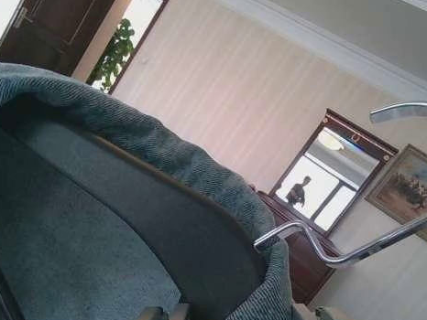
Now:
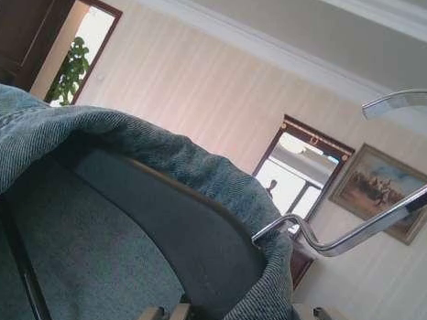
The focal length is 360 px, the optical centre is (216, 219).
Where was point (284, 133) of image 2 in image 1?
[324, 129]
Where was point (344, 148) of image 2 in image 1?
[387, 148]
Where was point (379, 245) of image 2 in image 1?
[414, 252]
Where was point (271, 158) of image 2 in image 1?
[307, 154]
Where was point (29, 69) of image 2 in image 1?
[76, 48]
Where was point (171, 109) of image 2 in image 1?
[212, 96]
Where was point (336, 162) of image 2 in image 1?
[376, 162]
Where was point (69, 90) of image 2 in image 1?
[112, 71]
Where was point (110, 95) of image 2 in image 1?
[152, 78]
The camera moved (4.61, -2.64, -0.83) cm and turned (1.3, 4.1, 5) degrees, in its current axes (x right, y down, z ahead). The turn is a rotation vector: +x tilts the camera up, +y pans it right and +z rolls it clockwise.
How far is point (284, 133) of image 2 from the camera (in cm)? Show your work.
Match in image 1: (324, 129)
Lens distortion: small
Without the rotation = (324, 129) rotated by (-1.3, -4.1, -5) degrees = (288, 131)
Parallax in x = 288 - 284 = 4 px, too small to triangulate
Estimated depth ≈ 338.7 cm
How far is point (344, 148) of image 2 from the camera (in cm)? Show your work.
Match in image 1: (387, 148)
Lens distortion: small
Without the rotation = (387, 148) rotated by (-1.3, -4.1, -5) degrees = (350, 145)
Parallax in x = 350 - 344 = 6 px, too small to triangulate
Estimated depth ≈ 321.0 cm
